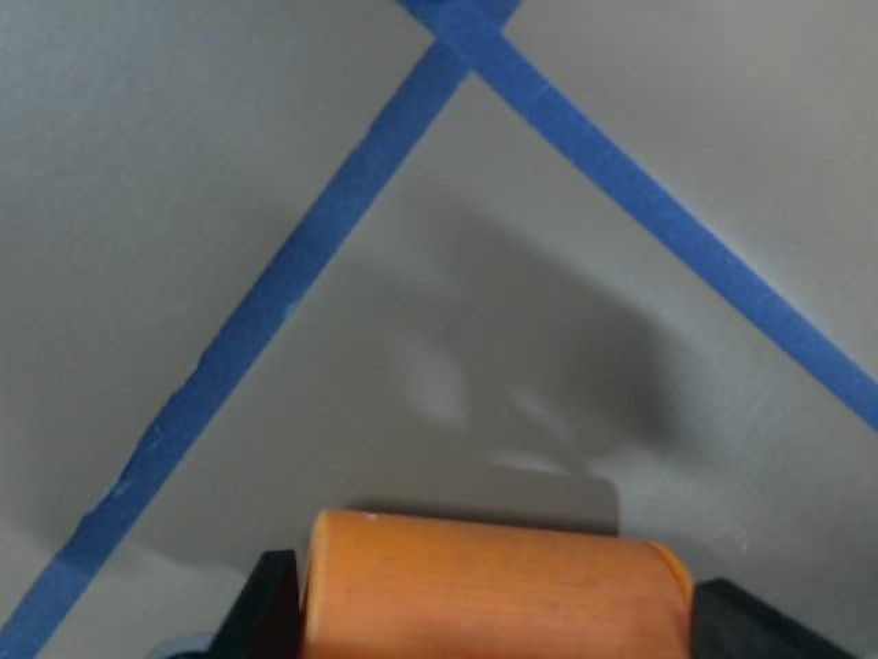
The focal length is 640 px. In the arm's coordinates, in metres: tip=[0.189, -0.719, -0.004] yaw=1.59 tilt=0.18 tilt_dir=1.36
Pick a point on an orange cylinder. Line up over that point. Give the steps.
Orange cylinder: pixel (493, 585)
Going straight down, the gripper lands at: (492, 560)
Error right in the picture ≈ -0.007 m
Error up in the picture ≈ 0.009 m (as if seen from straight overhead; perspective puts the point's pixel below the landing spot)
Picture right, in the arm's axes = (cos(yaw), sin(yaw)) = (cos(1.59), sin(1.59)) = (-0.019, 1.000)
Picture up, in the arm's axes = (-sin(yaw), cos(yaw)) = (-1.000, -0.019)
Move = error right × picture right + error up × picture up = -0.007 × (-0.019, 1.000) + 0.009 × (-1.000, -0.019) = (-0.009, -0.007) m
New position = tip + move = (0.189, -0.719) + (-0.009, -0.007) = (0.180, -0.726) m
Length of the move = √((-0.009)² + (-0.007)²) = 0.011 m
Lined up to begin with (within 0.02 m)? 0.011 < 0.02, so yes
